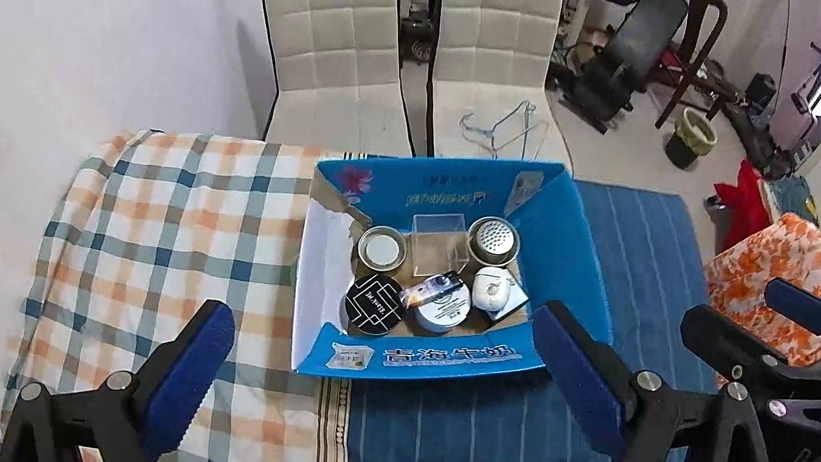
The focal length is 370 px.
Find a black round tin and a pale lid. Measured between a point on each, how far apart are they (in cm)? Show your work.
Black round tin: pixel (372, 305), depth ≈ 41.7 cm
Pale lid: pixel (379, 247), depth ≈ 46.5 cm
Gap across the image ≈ 6.4 cm
Depth gap = 46.5 - 41.7 = 4.8 cm
Straight-line distance = √(gap across the image² + depth gap²) = √(6.4² + 4.8²) = 8.0 cm
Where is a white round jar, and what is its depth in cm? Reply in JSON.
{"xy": [441, 312], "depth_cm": 40.6}
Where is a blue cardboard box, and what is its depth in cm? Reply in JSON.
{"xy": [576, 242], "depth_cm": 39.4}
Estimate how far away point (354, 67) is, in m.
1.074
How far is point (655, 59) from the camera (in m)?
1.338
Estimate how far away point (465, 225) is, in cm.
45.8
